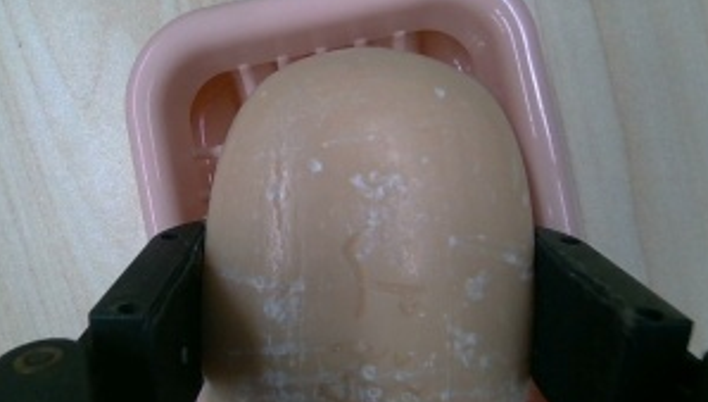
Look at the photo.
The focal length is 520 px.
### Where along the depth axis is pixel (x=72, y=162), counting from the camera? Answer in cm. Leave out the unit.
13.5

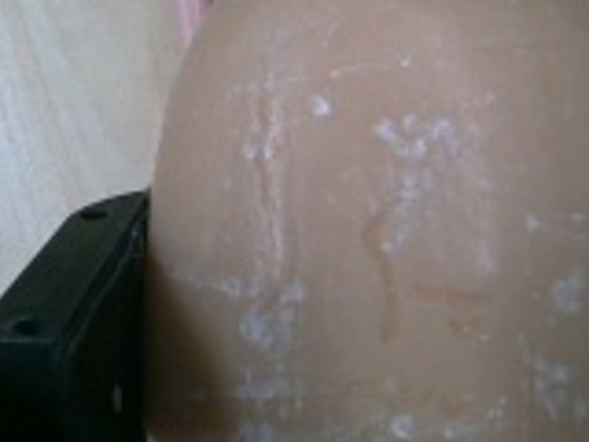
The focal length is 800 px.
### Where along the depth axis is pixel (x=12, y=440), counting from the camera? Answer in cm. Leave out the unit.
6.8

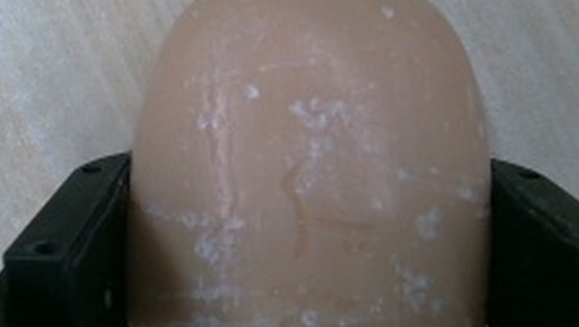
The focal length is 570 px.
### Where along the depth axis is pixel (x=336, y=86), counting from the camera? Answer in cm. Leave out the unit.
7.1

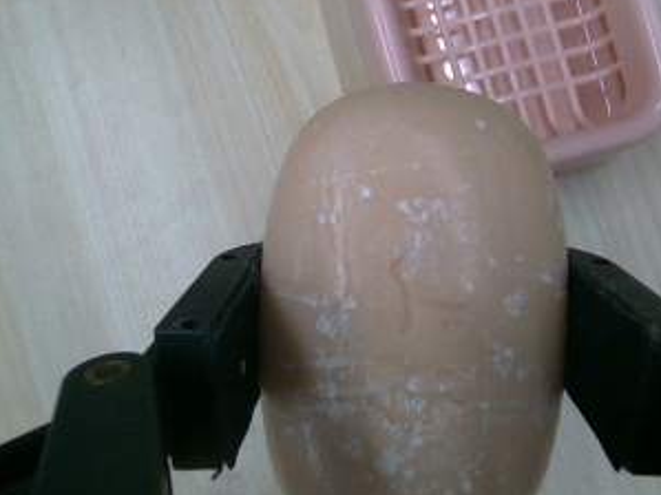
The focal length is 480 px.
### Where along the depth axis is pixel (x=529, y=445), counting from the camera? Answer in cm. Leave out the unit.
7.3

